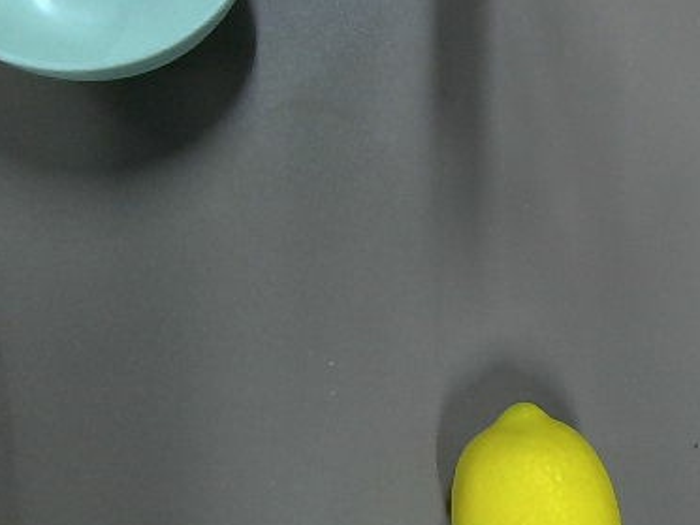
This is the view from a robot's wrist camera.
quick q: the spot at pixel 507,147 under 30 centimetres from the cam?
No.
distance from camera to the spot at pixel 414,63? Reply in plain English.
Its depth is about 38.9 centimetres.
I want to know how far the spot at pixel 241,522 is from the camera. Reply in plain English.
That's 35.8 centimetres.
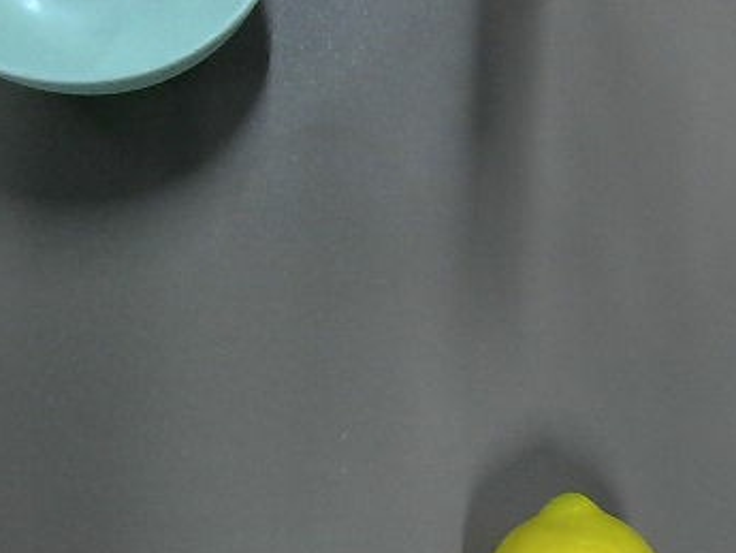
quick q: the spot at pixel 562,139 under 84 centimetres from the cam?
Yes.
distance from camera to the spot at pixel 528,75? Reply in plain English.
Its depth is about 38.4 centimetres.
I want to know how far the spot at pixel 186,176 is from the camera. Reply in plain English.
That's 36.1 centimetres.
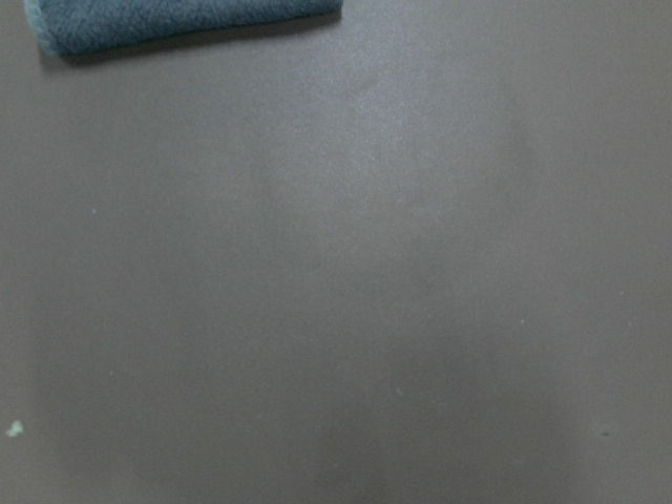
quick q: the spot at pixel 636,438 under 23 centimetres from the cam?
Yes.
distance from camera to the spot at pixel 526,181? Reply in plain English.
Its depth is about 19.2 centimetres.
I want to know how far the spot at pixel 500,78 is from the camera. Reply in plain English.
That's 20.0 centimetres.
